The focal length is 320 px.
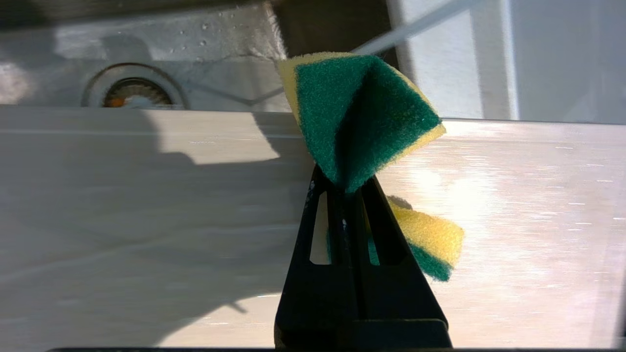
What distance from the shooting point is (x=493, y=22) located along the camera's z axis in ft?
1.191

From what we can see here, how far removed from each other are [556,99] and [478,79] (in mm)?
86

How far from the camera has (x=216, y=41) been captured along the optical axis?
0.422 meters

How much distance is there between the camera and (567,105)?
35.8 centimetres

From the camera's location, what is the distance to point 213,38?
0.420 m

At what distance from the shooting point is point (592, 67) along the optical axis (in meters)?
0.330

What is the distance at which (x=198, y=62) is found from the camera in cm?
41.9

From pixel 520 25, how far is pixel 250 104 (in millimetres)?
344

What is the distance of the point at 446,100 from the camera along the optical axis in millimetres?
370

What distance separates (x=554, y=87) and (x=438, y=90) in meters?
0.132

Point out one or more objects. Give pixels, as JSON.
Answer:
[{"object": "sponge", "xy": [362, 117]}]

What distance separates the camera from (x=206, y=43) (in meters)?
0.418

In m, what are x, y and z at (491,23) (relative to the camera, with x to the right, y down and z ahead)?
(0.204, -0.182, 0.363)

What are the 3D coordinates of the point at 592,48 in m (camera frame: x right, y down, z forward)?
(0.285, -0.137, 0.325)

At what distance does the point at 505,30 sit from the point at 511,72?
4.8 cm
